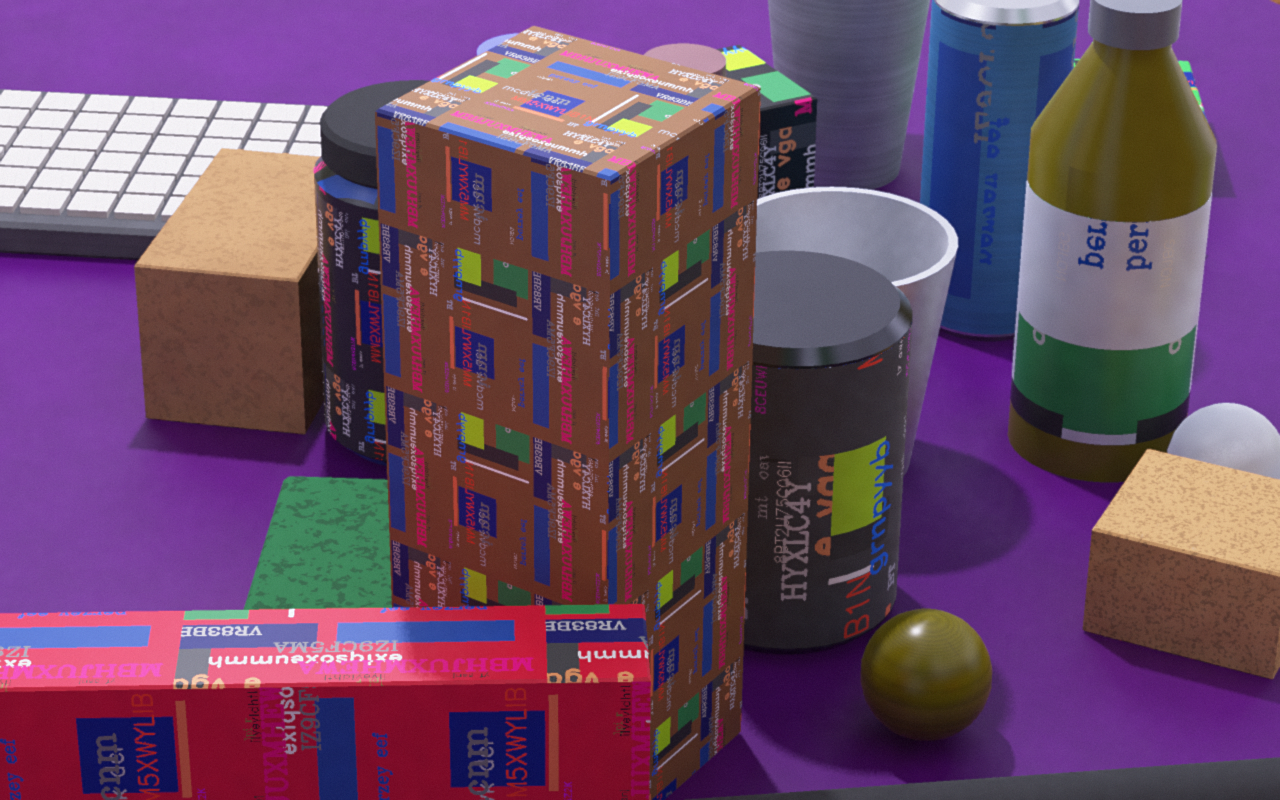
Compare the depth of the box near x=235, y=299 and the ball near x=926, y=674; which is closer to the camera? the ball
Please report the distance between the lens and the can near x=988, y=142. around 1130 mm
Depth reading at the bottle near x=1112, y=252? around 1040 mm
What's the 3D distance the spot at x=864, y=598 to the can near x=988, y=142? around 222 mm
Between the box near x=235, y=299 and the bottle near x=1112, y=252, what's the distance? around 302 mm
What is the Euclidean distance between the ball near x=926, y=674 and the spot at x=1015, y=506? around 159 mm
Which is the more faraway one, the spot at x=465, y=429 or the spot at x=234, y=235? the spot at x=234, y=235
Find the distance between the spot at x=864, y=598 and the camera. around 983 mm
